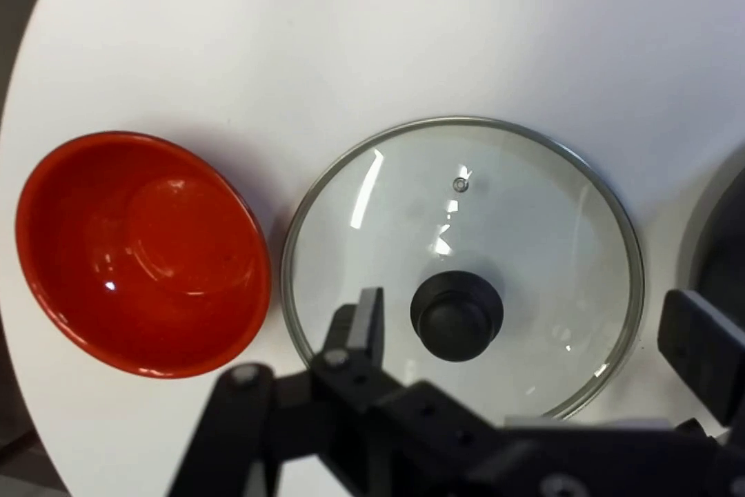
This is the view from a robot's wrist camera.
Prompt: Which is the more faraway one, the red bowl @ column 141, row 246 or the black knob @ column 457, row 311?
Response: the red bowl

